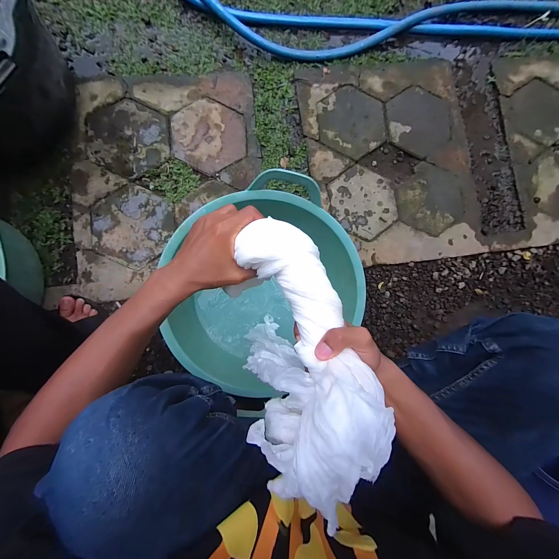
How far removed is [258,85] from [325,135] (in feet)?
0.751

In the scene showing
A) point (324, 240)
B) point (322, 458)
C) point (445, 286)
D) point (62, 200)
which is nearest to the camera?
point (322, 458)

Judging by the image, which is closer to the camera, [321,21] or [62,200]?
[62,200]

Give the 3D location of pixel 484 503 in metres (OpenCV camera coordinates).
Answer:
(0.198, 0.217, 0.237)

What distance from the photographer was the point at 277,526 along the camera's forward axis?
0.251m

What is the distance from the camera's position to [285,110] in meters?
0.675

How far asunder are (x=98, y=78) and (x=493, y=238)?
113.5cm

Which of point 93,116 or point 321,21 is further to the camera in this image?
point 321,21

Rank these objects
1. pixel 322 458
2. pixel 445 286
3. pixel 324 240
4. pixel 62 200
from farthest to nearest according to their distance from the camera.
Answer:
pixel 445 286 > pixel 62 200 > pixel 324 240 > pixel 322 458

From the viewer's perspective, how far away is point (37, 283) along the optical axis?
1.740 ft

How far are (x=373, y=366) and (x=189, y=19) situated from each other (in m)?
0.949

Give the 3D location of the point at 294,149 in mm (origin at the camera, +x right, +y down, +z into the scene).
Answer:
(41, -356, 673)

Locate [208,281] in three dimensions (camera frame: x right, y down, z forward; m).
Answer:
(-0.083, 0.002, 0.286)

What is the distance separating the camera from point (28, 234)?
570mm

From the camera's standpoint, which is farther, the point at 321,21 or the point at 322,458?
the point at 321,21

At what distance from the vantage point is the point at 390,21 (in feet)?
2.213

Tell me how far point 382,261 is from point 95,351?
626 mm

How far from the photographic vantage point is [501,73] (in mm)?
731

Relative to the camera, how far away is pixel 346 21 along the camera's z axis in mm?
697

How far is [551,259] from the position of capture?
27.98 inches

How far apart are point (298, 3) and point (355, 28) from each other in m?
0.173

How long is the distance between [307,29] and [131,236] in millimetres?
751

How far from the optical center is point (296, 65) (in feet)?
2.229
